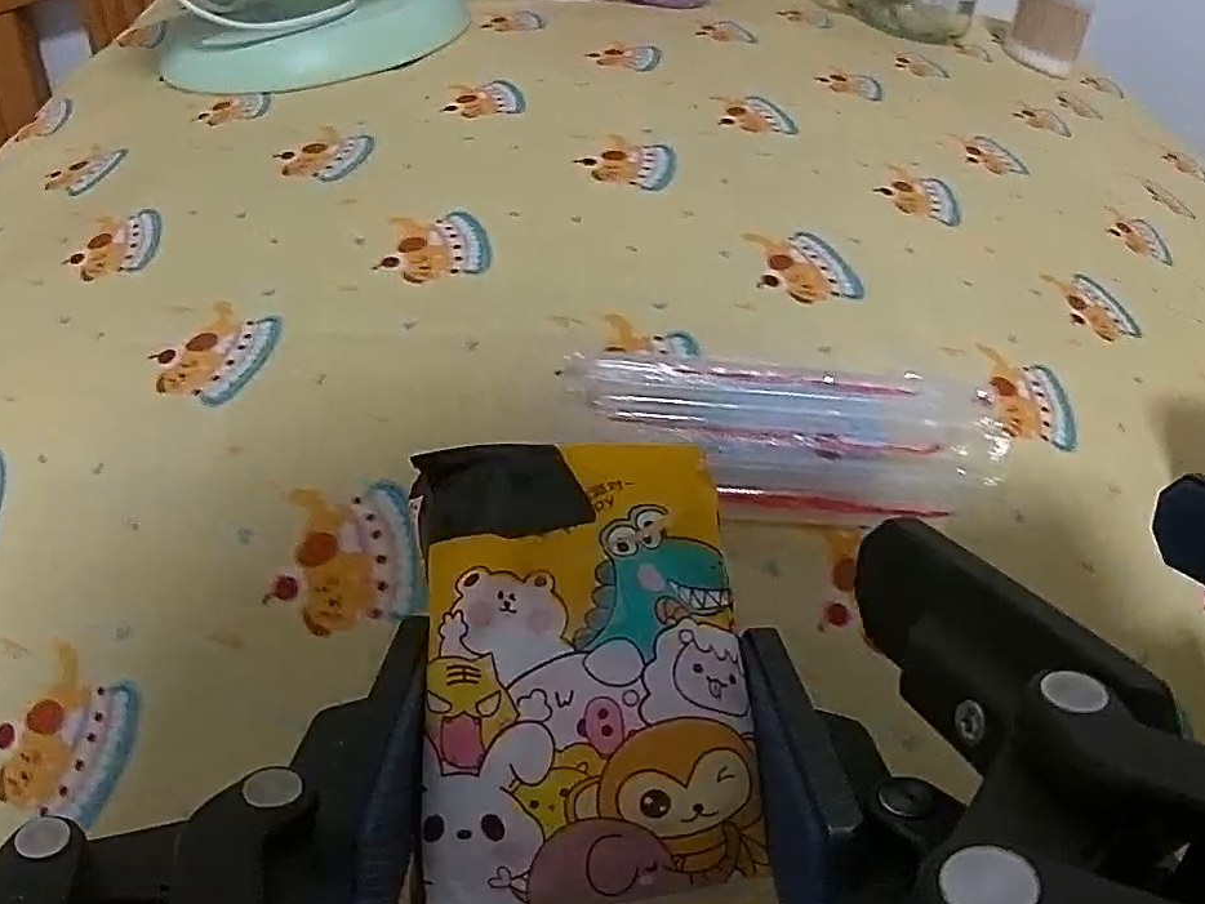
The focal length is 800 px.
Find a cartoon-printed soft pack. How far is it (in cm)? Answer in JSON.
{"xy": [587, 695], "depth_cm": 10.0}
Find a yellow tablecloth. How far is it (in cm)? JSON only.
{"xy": [444, 255], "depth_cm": 23.9}
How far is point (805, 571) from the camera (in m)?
0.17
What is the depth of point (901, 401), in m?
0.18
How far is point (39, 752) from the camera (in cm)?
12.6
